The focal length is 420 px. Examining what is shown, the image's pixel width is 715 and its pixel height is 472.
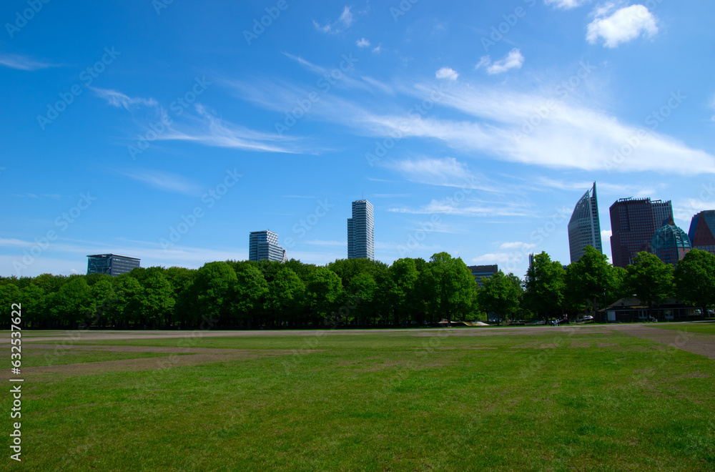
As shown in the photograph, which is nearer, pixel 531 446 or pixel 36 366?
pixel 531 446

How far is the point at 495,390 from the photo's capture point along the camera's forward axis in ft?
39.2

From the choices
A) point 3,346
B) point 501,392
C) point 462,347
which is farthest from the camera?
point 3,346

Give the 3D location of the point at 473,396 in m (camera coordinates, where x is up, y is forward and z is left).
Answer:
(-4.30, 11.19, -3.11)

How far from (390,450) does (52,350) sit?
101ft

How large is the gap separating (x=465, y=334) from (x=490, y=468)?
43.8 metres

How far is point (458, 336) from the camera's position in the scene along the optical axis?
43.1m

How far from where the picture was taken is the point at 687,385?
11922mm

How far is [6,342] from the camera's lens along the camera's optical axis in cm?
3934

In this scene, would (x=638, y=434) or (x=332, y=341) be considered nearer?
(x=638, y=434)

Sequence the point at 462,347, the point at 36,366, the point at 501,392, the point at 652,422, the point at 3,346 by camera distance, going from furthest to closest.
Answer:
the point at 3,346, the point at 462,347, the point at 36,366, the point at 501,392, the point at 652,422

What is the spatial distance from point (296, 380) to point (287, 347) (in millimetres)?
16057

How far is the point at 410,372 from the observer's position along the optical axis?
15.7m

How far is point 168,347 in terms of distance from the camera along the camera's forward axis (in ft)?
103

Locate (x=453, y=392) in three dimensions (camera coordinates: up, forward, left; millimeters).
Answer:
(-4388, 11672, -2689)

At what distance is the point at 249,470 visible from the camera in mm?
6441

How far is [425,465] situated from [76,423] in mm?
7873

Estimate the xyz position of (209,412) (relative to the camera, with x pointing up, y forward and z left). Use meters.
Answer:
(-4.24, 10.05, 3.56)

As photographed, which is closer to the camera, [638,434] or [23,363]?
[638,434]

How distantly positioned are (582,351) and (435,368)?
10.6 m

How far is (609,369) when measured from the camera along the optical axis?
15414mm

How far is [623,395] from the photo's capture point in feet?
36.1

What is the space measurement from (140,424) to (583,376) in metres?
13.3
